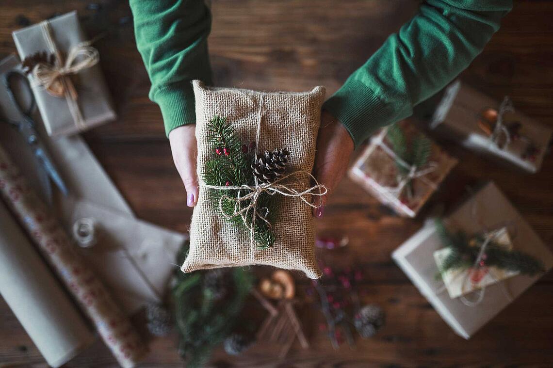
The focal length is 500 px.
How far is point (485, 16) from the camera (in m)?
0.65
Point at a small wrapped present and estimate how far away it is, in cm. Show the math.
Location: (254, 178)
Edge pixels: (251, 263), (259, 92)
Apparent size = sqrt((259 - 251)**2 + (263 - 92)**2) = 171 px
True size ~ 21.6 cm
Depth = focal length * true size / apparent size = 500 * 21.6 / 171 = 63.2 cm
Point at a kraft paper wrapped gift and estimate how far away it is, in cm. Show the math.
Location: (82, 78)
Edge pixels: (46, 21), (87, 129)
Apparent size = sqrt((87 - 46)**2 + (129 - 21)**2) = 116 px
True size ~ 21.0 cm
Depth = focal length * true size / apparent size = 500 * 21.0 / 116 = 90.5 cm
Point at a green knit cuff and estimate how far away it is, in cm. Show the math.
Location: (358, 110)
Edge pixels: (334, 93), (380, 126)
Apparent size = sqrt((380 - 334)**2 + (126 - 93)**2) = 57 px
True size ~ 7.7 cm
Depth = focal length * true size / apparent size = 500 * 7.7 / 57 = 67.5 cm
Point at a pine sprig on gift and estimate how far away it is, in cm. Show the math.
Location: (236, 175)
Edge pixels: (210, 120), (264, 248)
Apparent size = sqrt((264 - 210)**2 + (248 - 120)**2) = 139 px
True size ~ 17.1 cm
Depth = focal length * true size / apparent size = 500 * 17.1 / 139 = 61.5 cm
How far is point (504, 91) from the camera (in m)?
0.99
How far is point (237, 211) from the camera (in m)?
0.61
